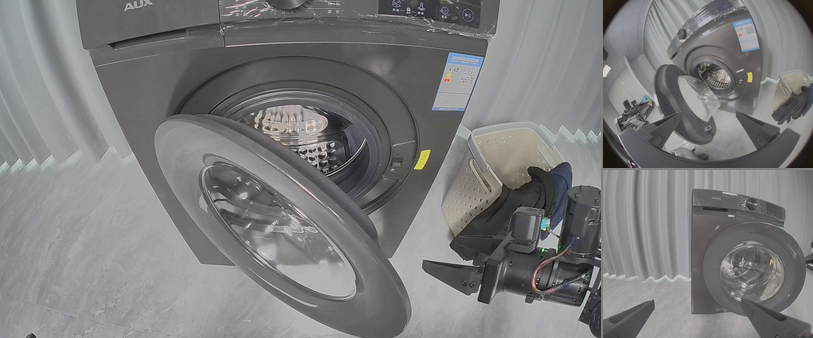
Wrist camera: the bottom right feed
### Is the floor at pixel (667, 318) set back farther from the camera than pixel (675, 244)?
No.

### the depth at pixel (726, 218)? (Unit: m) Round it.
Roughly 0.43 m.

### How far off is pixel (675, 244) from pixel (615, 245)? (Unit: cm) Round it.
roughly 77 cm

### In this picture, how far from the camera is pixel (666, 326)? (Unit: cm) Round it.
Pixel (666, 326) sits about 52 cm away.

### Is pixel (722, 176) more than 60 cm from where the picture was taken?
Yes.

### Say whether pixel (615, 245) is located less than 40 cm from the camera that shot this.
No.

